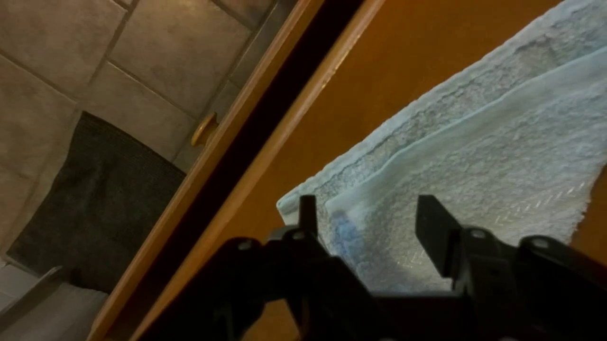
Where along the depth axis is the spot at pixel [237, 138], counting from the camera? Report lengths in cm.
I'd estimate 30.1 centimetres.
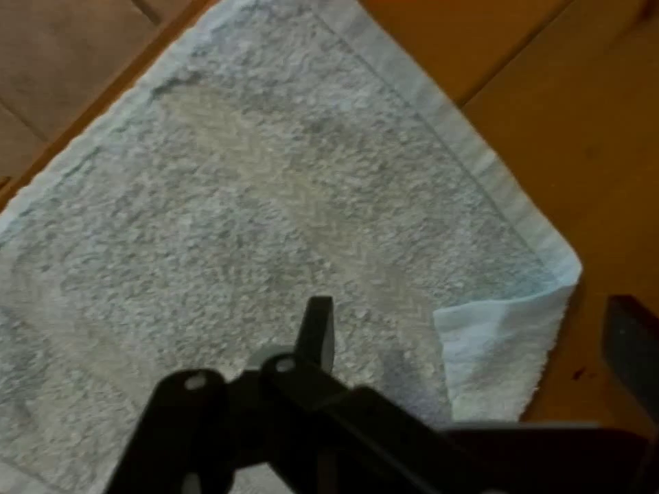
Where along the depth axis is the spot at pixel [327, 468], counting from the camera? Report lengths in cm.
I'd estimate 9.8 centimetres.
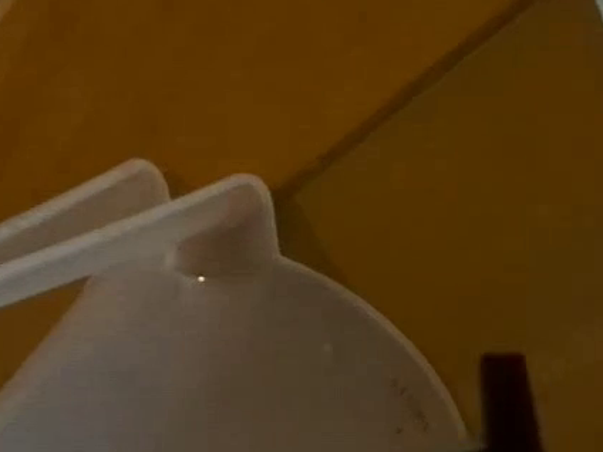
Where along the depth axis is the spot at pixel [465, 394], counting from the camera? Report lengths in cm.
I'd estimate 28.2 centimetres.
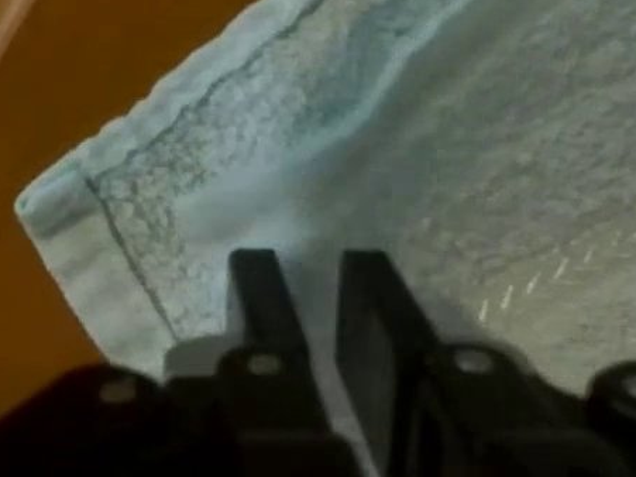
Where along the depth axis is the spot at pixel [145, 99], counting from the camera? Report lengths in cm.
I'd estimate 18.9 centimetres.
